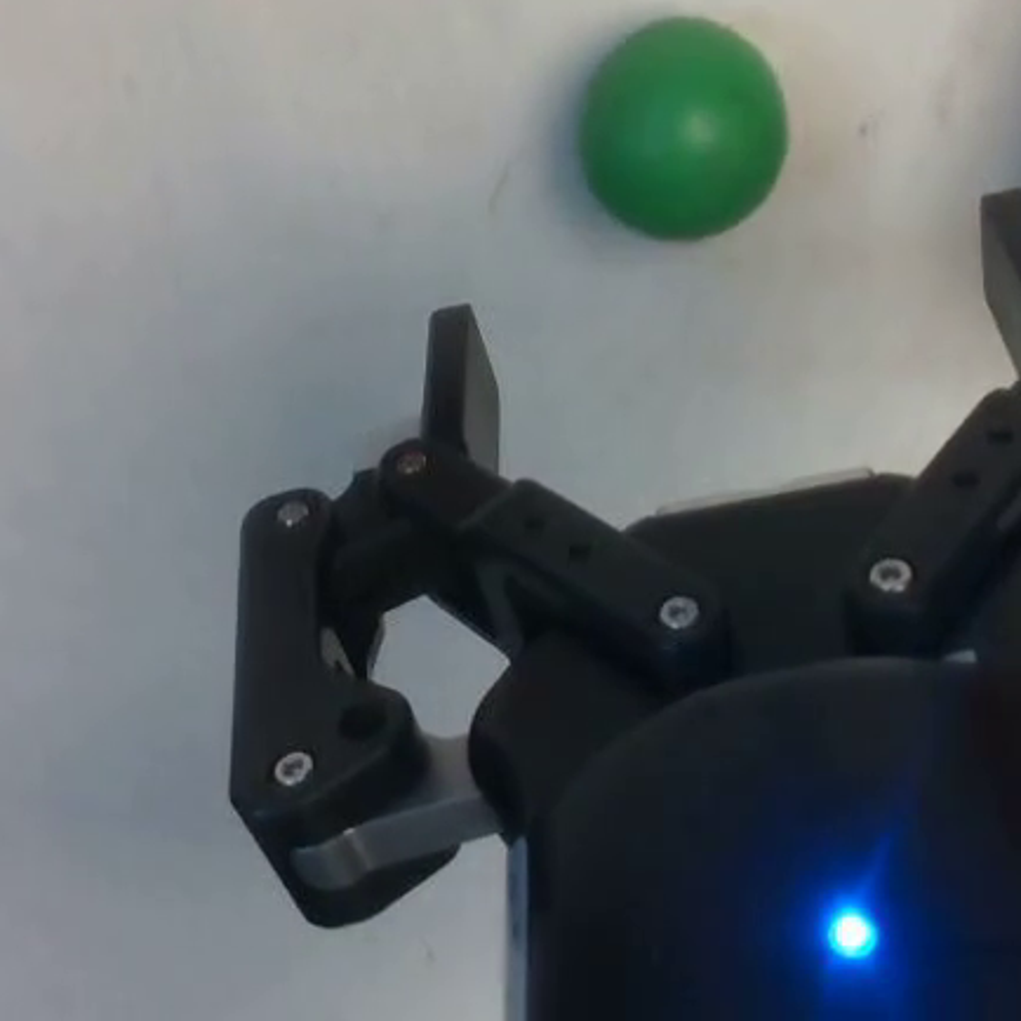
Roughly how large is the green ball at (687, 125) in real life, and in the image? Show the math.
Real size ~ 4.2 cm
Edge pixels: (606, 207), (758, 55)
Apparent size = sqrt((758 - 606)**2 + (207 - 55)**2) = 215 px
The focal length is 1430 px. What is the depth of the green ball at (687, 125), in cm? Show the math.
Depth = focal length * real size / apparent size = 1430 * 4.2 / 215 = 27.9 cm
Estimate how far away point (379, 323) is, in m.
0.349
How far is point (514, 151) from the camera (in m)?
0.323
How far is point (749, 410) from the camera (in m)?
0.367
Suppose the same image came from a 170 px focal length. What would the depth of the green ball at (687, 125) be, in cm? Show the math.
Depth = focal length * real size / apparent size = 170 * 4.2 / 215 = 3.3 cm
